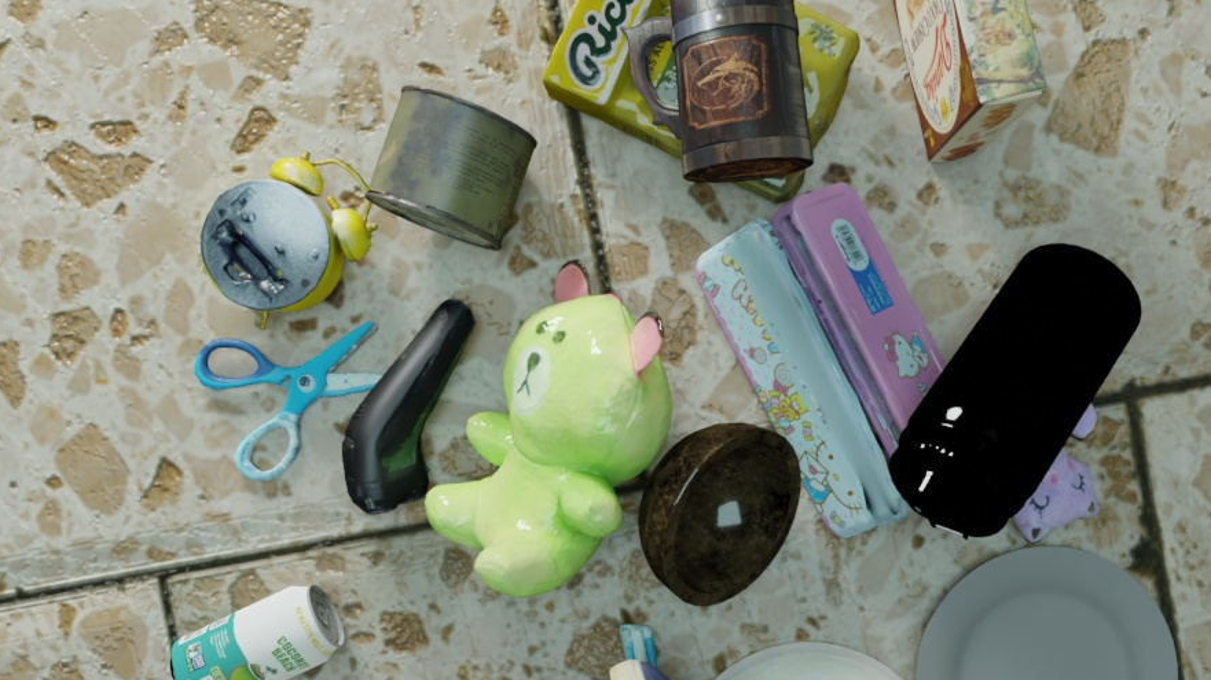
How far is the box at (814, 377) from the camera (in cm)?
83.6
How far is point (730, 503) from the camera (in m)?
0.781
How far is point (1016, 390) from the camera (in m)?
0.726
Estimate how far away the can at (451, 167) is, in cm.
79.8
